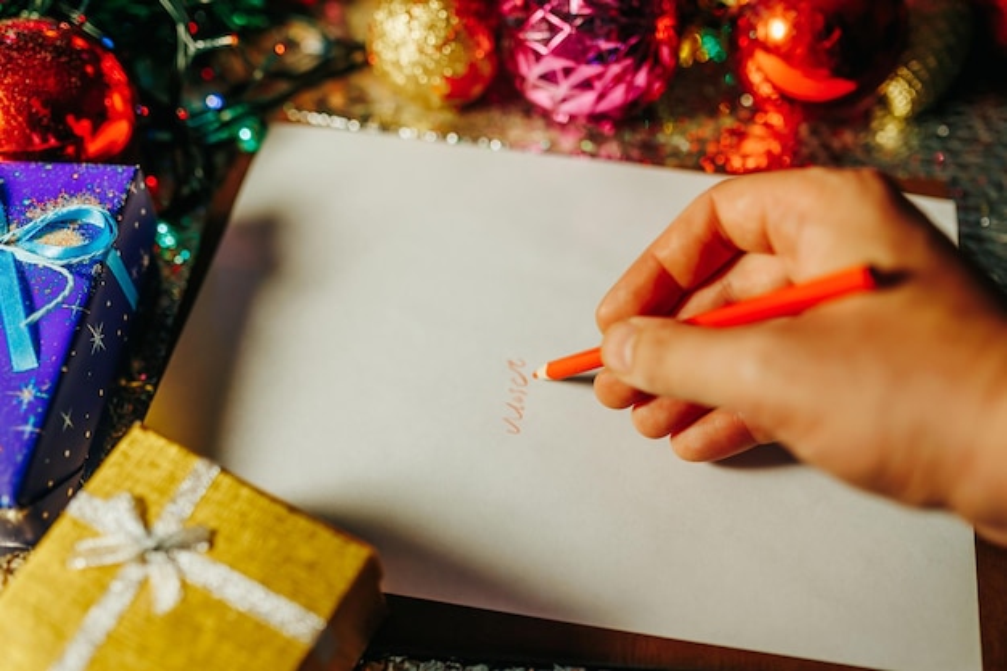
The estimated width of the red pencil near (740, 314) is 0.7 cm.
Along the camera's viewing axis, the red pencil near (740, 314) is 52.3 cm out.
